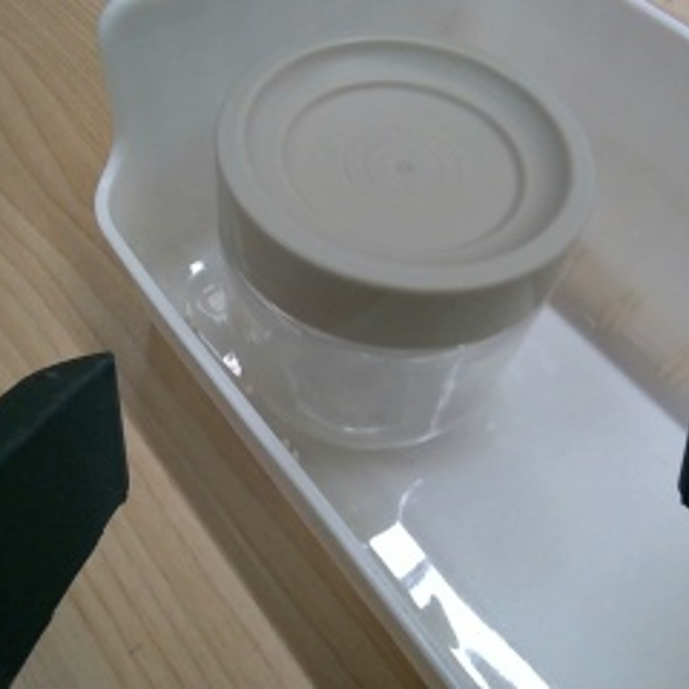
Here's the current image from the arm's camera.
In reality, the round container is 7 cm wide.
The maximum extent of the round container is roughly 10 cm.
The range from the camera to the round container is 13 cm.
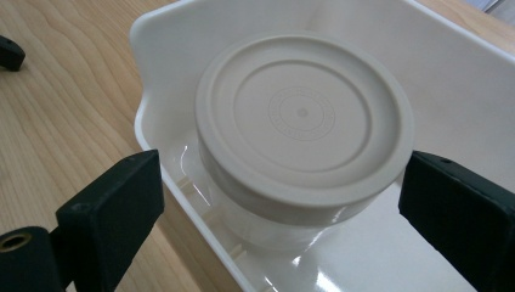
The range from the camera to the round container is 10 cm.
